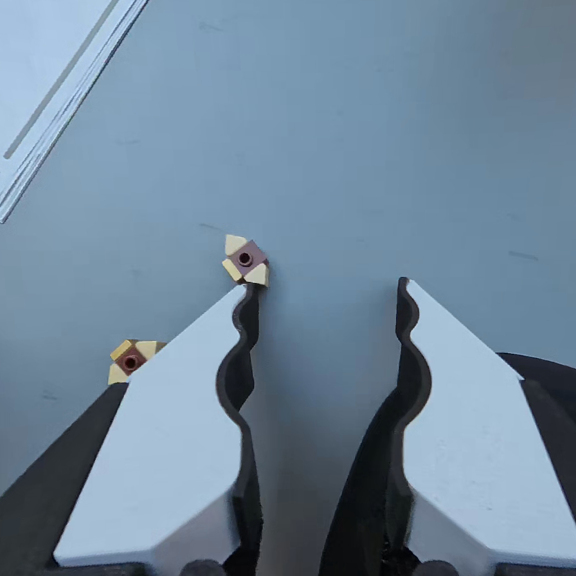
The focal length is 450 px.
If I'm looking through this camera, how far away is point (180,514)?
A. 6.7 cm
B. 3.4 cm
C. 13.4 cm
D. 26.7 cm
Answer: A.
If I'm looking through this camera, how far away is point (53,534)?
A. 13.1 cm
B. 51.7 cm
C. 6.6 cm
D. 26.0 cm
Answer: C.
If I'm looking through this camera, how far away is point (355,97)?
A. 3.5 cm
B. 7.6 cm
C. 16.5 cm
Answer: C.
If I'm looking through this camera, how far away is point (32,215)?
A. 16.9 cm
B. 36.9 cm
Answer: A.
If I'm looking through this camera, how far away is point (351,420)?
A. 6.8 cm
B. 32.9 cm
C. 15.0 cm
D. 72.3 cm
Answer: C.
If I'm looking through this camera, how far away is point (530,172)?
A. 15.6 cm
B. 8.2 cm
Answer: A.
